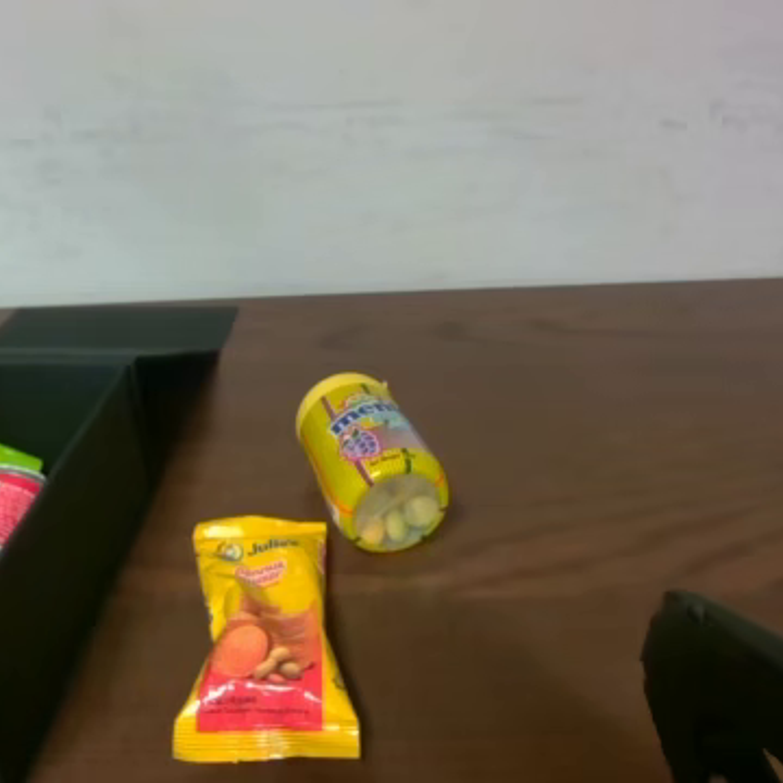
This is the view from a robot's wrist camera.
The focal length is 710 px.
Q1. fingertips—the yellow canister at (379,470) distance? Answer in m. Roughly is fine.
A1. Around 0.22 m to the yellow canister at (379,470).

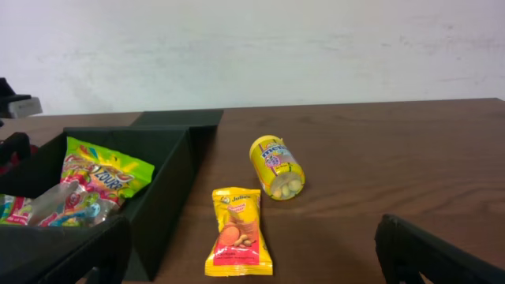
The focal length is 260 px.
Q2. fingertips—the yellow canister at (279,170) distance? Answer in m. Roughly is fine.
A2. Around 0.22 m to the yellow canister at (279,170).

